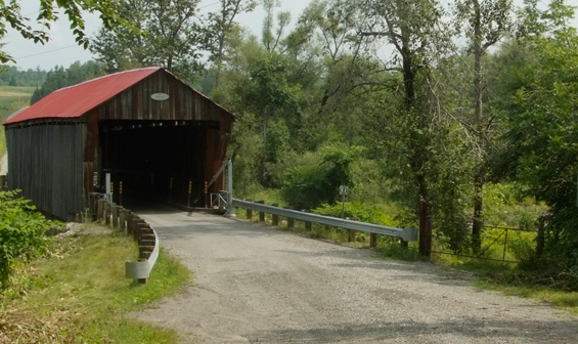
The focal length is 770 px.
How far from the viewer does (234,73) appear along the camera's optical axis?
5529cm

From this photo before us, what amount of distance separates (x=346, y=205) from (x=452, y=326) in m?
18.2

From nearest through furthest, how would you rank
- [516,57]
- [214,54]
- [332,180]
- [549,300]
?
[549,300] → [332,180] → [516,57] → [214,54]

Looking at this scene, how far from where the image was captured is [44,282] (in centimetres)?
1221

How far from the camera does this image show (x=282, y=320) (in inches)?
384

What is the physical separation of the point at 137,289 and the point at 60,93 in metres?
26.0

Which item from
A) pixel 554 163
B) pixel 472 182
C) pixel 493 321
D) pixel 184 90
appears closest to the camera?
pixel 493 321

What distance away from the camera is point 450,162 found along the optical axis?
18769mm

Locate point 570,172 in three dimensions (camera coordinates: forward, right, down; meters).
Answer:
(14.64, 5.36, 0.01)

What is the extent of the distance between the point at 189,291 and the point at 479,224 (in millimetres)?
10095

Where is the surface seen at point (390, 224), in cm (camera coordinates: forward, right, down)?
(2323, 305, 159)

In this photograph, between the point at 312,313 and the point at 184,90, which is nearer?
the point at 312,313

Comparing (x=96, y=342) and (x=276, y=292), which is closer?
(x=96, y=342)

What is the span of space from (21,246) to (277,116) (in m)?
40.3

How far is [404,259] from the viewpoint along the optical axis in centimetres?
1618

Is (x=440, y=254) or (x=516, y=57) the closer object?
(x=440, y=254)

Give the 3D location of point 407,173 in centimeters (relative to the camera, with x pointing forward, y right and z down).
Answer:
(1989, 306, 4)

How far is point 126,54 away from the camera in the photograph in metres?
55.6

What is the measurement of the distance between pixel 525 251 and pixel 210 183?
14152 millimetres

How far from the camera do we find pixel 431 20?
1990cm

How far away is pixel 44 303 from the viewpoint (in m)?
10.4

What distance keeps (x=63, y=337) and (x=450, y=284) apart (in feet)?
23.2

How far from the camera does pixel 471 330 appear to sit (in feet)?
29.5
